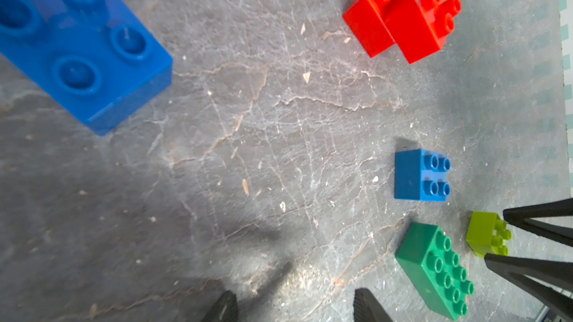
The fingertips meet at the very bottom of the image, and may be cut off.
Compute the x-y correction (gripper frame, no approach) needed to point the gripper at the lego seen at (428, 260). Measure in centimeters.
Aligning the claw with the lego seen at (428, 260) in the gripper frame takes 9.1 centimeters right and 2.4 centimeters down.
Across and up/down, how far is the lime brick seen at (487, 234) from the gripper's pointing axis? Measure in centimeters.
The alignment correction needed for the lime brick seen at (487, 234) in the gripper frame is 17.8 centimeters right and 4.5 centimeters down.
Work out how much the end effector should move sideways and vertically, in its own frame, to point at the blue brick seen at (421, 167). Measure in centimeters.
It's 8.5 centimeters right and 2.9 centimeters up in the gripper's frame.
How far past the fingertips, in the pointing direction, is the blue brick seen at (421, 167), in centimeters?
About 7.0 centimeters.
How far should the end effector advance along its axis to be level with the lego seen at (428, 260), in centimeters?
Around 4.6 centimeters forward.
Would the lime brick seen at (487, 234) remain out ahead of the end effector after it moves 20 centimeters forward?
no
